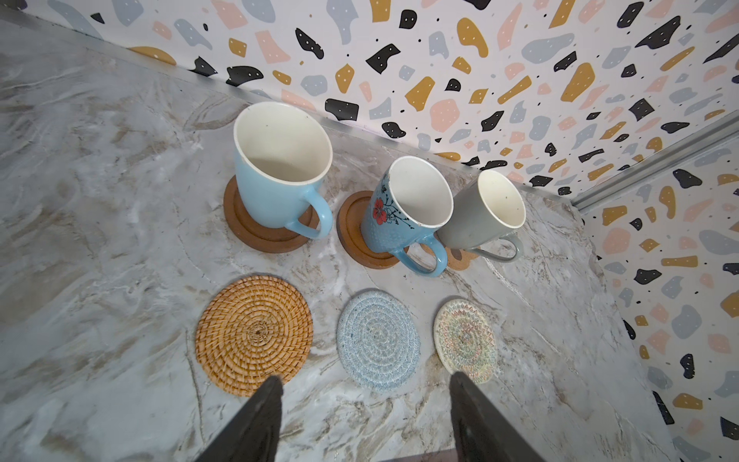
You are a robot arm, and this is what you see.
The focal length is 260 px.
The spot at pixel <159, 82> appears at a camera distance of 318 millimeters.
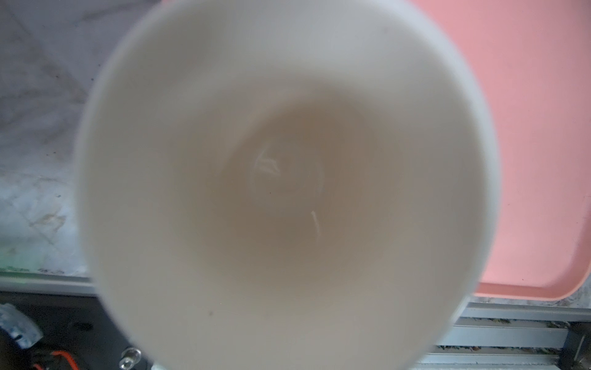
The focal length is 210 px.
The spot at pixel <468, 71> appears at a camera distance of 132 millimeters.
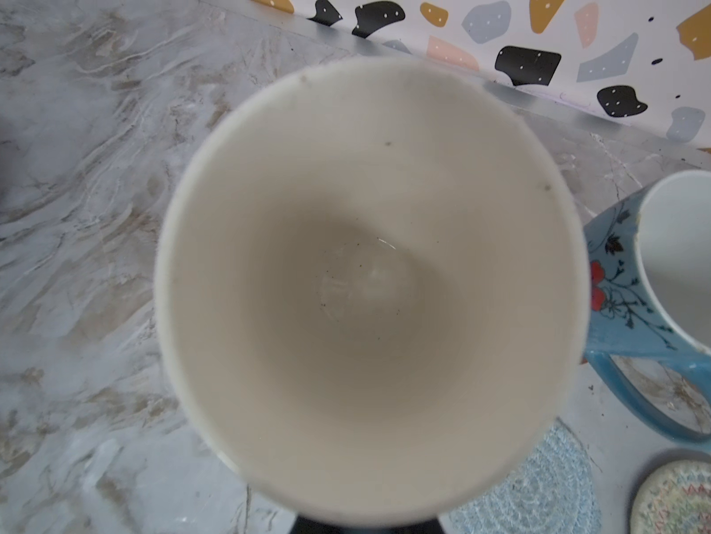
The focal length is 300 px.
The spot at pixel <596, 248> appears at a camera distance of 145 millimeters.
